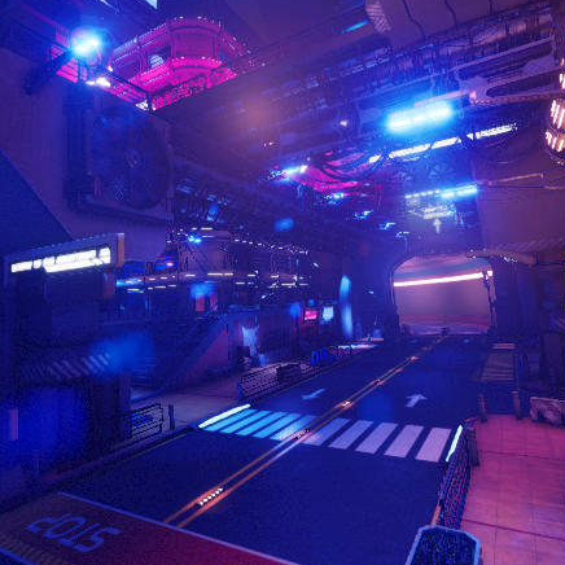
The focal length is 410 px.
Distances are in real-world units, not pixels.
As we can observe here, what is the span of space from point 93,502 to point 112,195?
9.42 metres

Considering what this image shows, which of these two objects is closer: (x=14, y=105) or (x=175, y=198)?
(x=14, y=105)

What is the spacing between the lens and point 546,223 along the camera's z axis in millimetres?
23786

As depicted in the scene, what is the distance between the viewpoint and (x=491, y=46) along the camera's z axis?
2024 centimetres

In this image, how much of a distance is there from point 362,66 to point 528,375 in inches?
782

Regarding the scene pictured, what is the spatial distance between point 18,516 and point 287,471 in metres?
7.88

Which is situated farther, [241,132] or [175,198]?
[241,132]

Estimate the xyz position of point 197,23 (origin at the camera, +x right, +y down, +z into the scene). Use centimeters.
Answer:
(-937, -2842, 4277)

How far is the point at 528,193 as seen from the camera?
22.8 m

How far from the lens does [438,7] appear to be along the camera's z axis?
1069cm

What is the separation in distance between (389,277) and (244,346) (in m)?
32.4

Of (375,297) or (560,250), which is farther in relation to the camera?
(375,297)

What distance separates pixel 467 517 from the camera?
10.6 m

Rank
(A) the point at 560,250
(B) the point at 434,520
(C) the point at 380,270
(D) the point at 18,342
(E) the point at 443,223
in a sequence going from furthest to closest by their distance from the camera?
(C) the point at 380,270, (E) the point at 443,223, (A) the point at 560,250, (D) the point at 18,342, (B) the point at 434,520

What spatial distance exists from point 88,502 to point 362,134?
20716mm

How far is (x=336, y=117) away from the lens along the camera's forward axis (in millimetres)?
23449

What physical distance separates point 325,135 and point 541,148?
36.3ft

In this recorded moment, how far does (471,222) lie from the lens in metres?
45.0

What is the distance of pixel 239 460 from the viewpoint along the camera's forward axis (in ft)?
49.5

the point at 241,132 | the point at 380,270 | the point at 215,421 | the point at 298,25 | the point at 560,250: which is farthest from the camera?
the point at 298,25

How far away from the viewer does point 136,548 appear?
981 centimetres

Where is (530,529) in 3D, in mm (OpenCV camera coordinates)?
(5384, 5359, 10054)

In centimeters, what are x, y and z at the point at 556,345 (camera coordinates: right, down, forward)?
(1479, 327, 2429)
